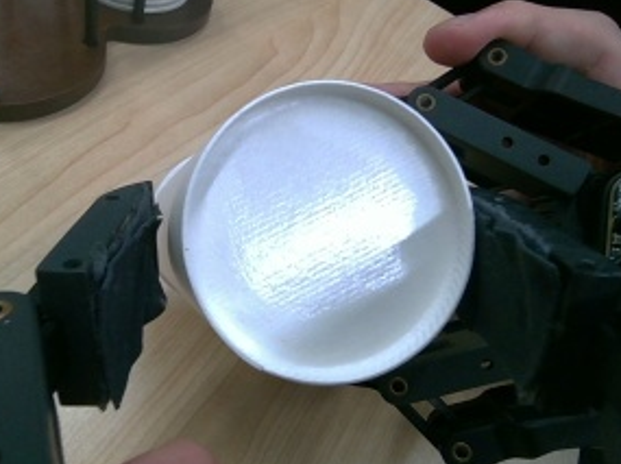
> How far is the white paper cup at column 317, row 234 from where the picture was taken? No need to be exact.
9 cm
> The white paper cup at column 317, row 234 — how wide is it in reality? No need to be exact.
6 cm
